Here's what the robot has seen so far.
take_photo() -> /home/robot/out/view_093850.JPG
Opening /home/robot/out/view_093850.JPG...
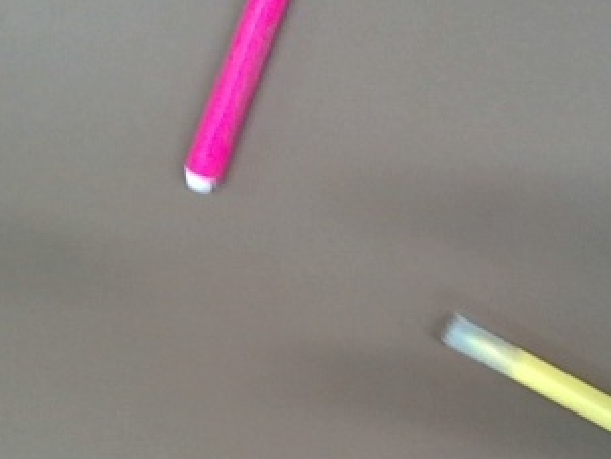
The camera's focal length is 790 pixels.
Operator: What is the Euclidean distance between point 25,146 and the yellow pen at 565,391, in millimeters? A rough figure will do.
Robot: 283
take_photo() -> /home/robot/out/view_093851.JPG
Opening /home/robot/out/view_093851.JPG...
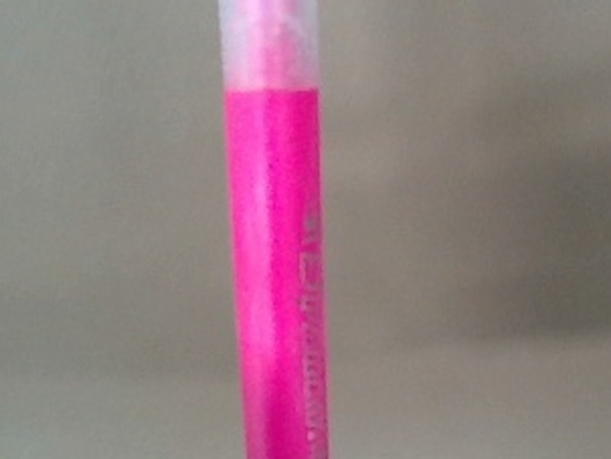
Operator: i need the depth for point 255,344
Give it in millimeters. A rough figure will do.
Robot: 137
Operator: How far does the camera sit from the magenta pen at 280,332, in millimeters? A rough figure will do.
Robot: 135
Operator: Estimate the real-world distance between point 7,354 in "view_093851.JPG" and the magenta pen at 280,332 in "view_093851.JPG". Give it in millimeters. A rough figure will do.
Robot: 178
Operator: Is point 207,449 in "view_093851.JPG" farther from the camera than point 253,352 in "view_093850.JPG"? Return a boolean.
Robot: False
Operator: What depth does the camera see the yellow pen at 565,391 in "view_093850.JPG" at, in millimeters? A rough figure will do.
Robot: 378
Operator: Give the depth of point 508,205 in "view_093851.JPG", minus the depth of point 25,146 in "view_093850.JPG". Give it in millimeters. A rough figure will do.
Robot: -162
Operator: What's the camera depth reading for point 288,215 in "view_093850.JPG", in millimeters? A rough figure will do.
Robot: 371
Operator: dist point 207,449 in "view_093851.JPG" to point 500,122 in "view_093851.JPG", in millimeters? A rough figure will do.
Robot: 164
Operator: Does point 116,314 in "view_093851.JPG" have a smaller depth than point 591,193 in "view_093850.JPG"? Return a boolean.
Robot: True
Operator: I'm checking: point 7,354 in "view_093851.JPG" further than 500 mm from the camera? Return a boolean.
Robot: False
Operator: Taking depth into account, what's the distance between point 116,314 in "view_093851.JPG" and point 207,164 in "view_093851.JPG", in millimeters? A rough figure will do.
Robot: 69
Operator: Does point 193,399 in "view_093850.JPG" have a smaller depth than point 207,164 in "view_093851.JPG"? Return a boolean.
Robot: False
